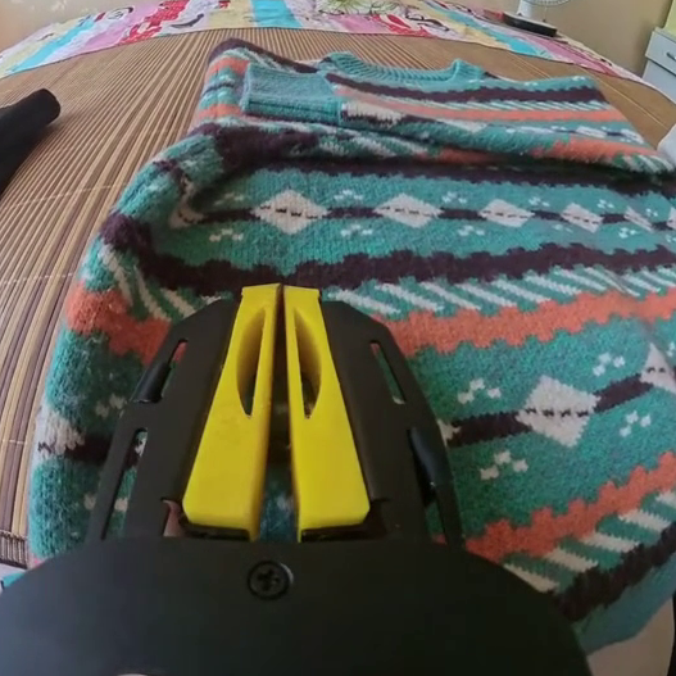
From the camera's viewpoint, the closer of the point at column 173, row 44 and the point at column 182, row 299 is the point at column 182, row 299.
Between the point at column 5, row 198 and the point at column 498, row 494, the more distant from the lens is the point at column 5, row 198.
A straight line from the point at column 110, row 416 to the point at column 182, row 299 would be 77 mm long.
The point at column 303, row 128 has a depth from the camera of 263 mm.
Out of the point at column 144, row 195 and the point at column 110, row 416, closest to the camera is the point at column 110, row 416.
The vector from the point at column 5, row 198 to the point at column 173, row 44 has a length of 600 mm.
